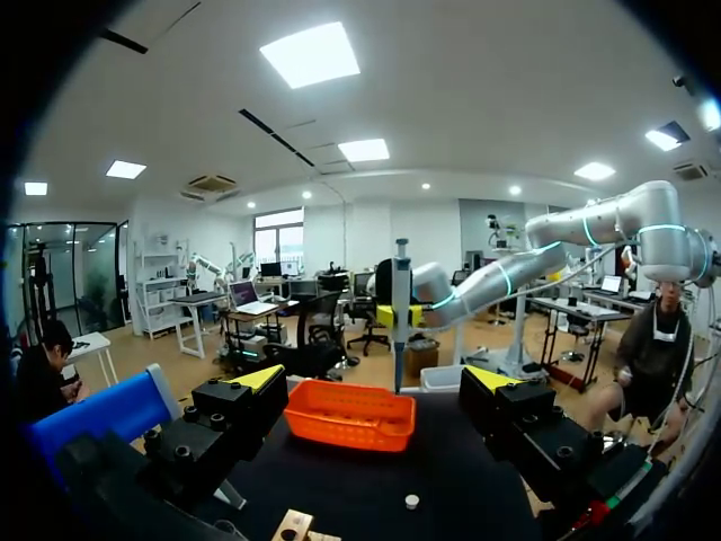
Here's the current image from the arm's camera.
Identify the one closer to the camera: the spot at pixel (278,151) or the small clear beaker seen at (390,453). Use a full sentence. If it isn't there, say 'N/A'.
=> N/A
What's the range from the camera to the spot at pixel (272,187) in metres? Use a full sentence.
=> Along the camera's viewing axis, the spot at pixel (272,187) is 3.83 meters out.
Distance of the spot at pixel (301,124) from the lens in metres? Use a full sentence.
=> In camera coordinates, the spot at pixel (301,124) has a depth of 2.05 meters.
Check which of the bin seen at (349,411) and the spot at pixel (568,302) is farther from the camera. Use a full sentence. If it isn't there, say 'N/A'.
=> In this photo, of the bin seen at (349,411) and the spot at pixel (568,302), the more distant one is the spot at pixel (568,302).
